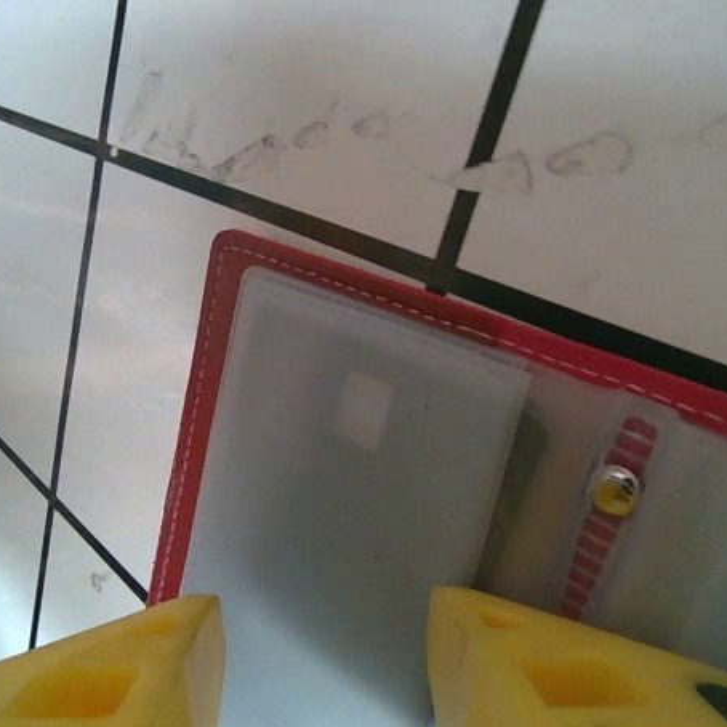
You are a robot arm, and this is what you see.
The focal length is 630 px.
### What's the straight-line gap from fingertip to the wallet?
1 inch.

